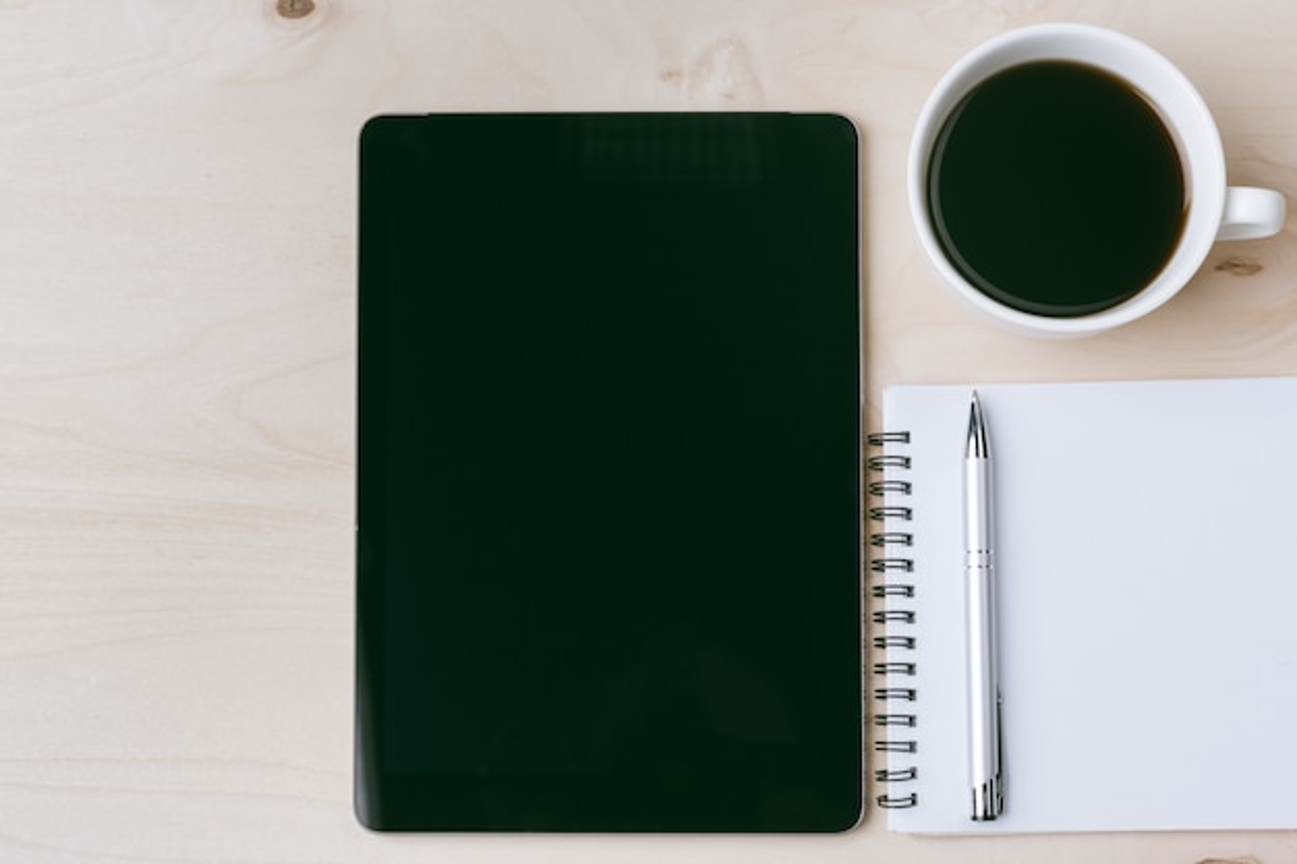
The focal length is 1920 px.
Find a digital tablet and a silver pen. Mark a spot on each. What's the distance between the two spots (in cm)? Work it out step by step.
Digital tablet: at (612, 475), depth ≈ 65.0 cm
Silver pen: at (981, 624), depth ≈ 63.2 cm
Gap in the image plane ≈ 13.1 cm
Depth gap = 65.0 − 63.2 = 1.8 cm
Distance = √(gap in the image plane² + depth gap²) = √(13.1² + 1.8²) = 13.2 cm
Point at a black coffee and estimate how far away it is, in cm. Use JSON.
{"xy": [1057, 189], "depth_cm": 62.2}
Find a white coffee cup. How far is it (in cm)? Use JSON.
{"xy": [1182, 125], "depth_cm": 61.9}
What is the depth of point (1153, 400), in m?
0.65
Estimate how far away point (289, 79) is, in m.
0.67
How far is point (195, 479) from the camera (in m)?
0.66
